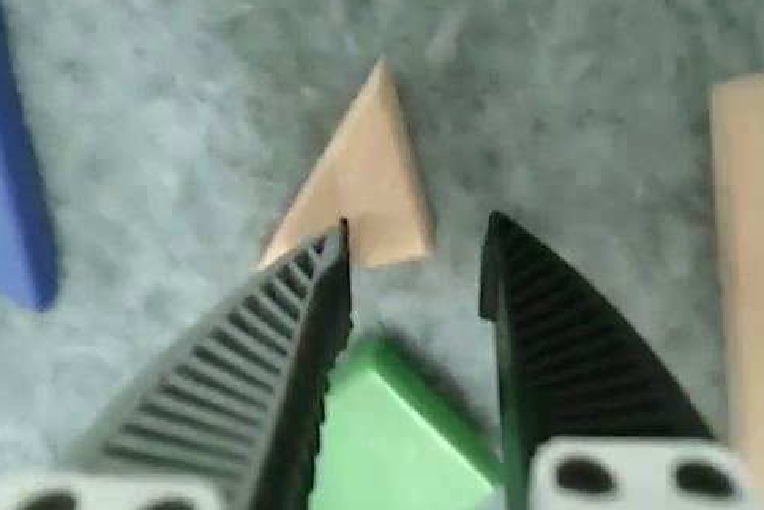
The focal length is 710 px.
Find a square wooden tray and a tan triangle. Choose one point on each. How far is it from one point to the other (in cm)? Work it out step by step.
Square wooden tray: at (755, 193), depth ≈ 10.9 cm
Tan triangle: at (365, 180), depth ≈ 11.9 cm
Difference across the image ≈ 6.0 cm
Depth difference = 11.9 − 10.9 = 1.0 cm
Total distance = √(difference across the image² + depth difference²) = √(6.0² + 1.0²) = 6.1 cm
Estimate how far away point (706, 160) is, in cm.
11.8
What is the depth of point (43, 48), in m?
0.123
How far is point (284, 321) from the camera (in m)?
0.099
